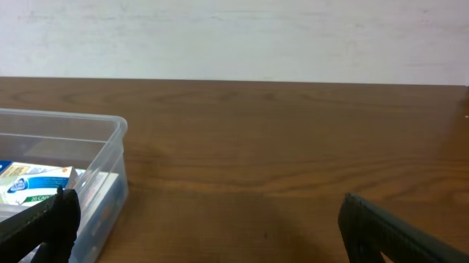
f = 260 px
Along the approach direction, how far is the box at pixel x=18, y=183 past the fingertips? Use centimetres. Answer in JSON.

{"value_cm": 12.1}

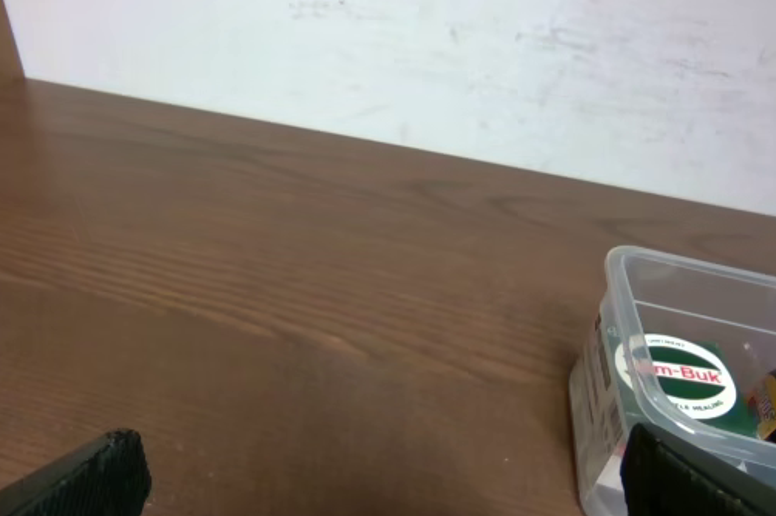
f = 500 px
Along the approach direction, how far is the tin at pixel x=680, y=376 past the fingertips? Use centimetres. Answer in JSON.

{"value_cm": 13.3}

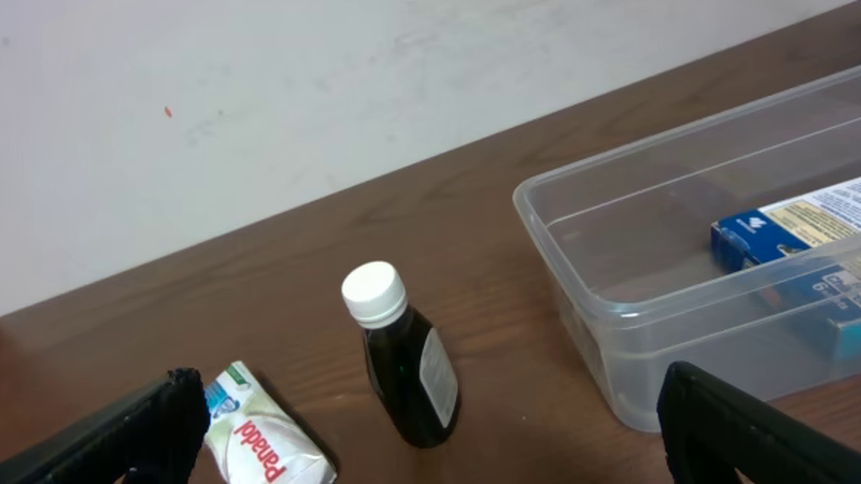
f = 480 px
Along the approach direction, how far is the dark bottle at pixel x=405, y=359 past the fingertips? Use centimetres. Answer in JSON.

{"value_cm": 12.0}

